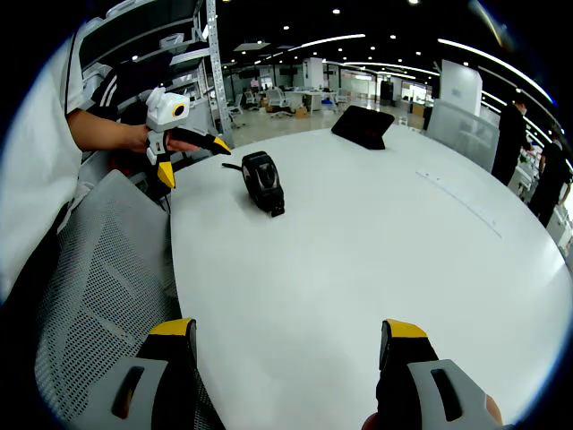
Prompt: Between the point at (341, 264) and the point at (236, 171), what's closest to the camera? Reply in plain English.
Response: Measured from the camera, the closer of the point at (341, 264) and the point at (236, 171) is the point at (341, 264).

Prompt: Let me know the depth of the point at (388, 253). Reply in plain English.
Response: From the lens, the point at (388, 253) is about 228 mm away.

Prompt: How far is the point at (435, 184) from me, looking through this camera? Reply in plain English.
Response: The depth of the point at (435, 184) is 342 mm.

